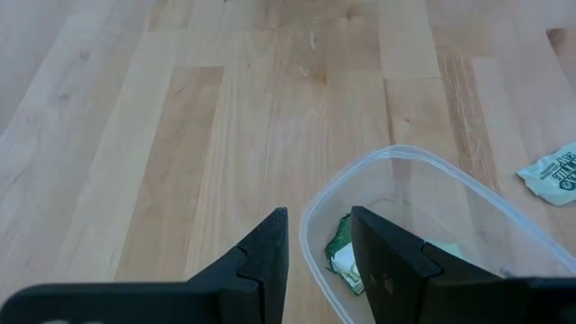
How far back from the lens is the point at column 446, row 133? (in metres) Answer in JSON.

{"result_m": 0.214}

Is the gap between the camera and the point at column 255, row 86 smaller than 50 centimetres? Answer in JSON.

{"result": true}

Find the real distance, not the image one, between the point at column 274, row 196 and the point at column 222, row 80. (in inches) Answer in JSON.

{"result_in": 4.7}

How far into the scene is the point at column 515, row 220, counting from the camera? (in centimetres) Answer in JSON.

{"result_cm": 18.4}

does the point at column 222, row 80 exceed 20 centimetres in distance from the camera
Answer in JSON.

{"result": true}

